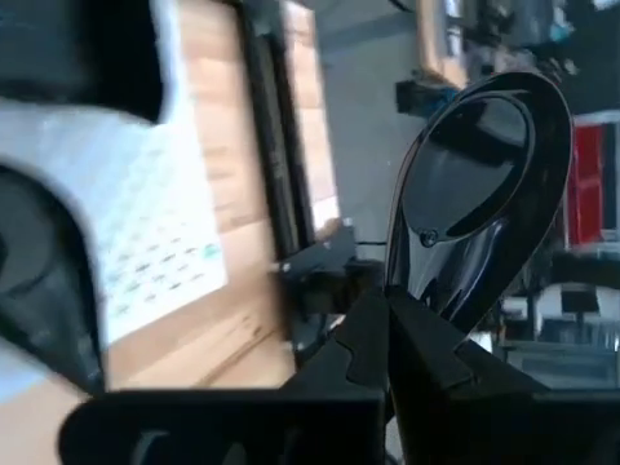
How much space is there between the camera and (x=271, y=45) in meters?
0.52

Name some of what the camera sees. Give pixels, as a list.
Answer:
- glossy black teardrop plate [488,181]

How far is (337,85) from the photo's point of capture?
90.28 inches

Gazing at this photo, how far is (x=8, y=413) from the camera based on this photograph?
0.29 m

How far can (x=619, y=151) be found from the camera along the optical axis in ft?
10.64

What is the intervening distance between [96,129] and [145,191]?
0.120 feet

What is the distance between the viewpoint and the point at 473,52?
6.420 feet

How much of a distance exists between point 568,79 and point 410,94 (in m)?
2.56

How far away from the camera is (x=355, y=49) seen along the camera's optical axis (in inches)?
87.13

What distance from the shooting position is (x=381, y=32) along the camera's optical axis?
217.8 cm

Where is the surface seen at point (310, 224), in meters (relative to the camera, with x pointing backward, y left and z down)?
(-0.580, -0.002, -0.011)

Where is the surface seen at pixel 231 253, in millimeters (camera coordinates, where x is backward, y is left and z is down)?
(-472, 85, 24)

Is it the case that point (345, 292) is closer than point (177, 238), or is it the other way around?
point (177, 238)

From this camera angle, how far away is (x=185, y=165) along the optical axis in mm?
244

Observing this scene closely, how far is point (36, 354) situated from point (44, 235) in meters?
0.04

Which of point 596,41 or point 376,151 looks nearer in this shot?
point 376,151

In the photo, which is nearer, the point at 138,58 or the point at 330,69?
the point at 138,58

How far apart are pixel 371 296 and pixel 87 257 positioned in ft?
0.42
